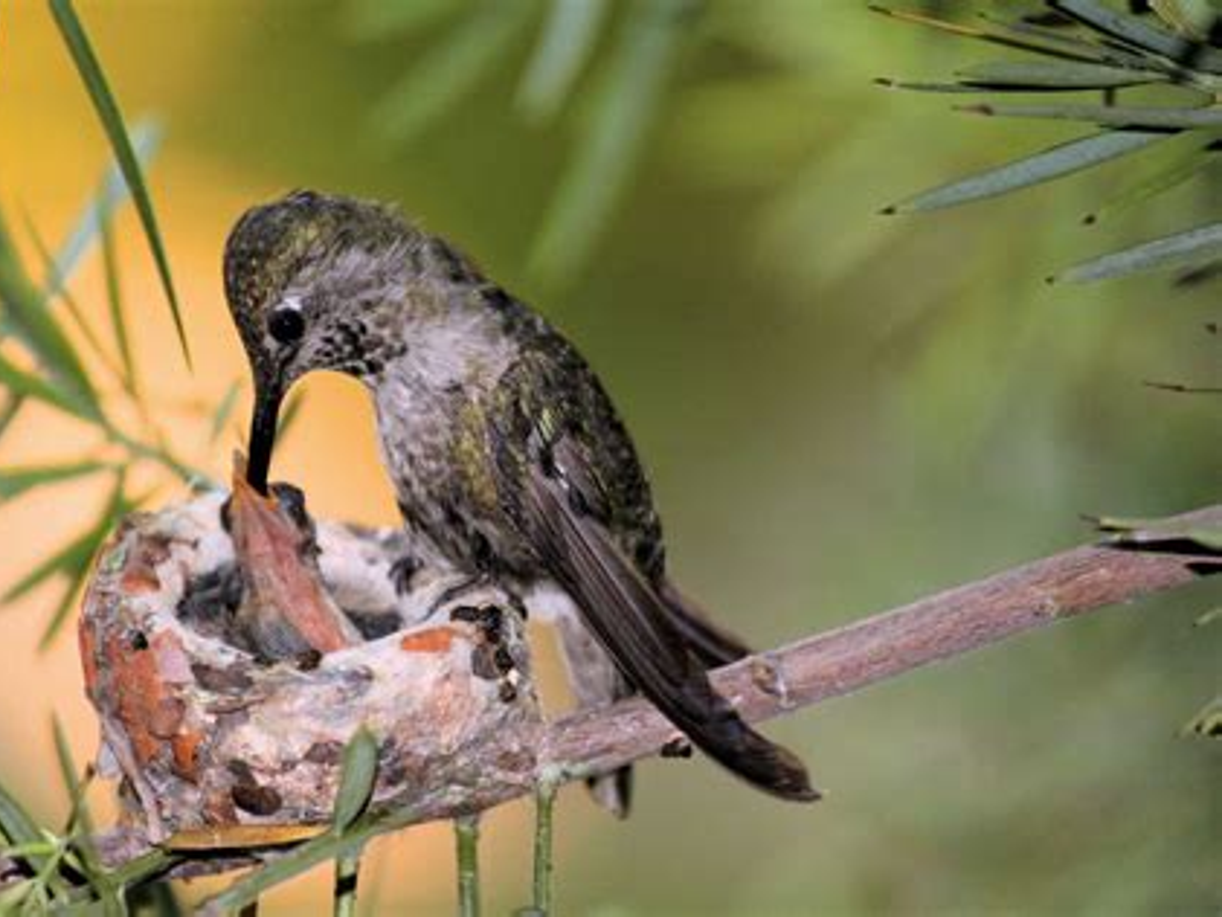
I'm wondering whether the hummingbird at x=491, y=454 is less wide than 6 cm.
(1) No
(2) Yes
(2) Yes
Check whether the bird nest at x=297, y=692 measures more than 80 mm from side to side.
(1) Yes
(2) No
(2) No
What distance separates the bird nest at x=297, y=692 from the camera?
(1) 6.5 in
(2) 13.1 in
(2) 13.1 in
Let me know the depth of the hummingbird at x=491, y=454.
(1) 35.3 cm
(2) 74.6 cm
(1) 35.3 cm
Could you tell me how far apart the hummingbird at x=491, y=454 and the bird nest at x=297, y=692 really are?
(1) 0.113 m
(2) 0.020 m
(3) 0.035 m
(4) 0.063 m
(3) 0.035 m
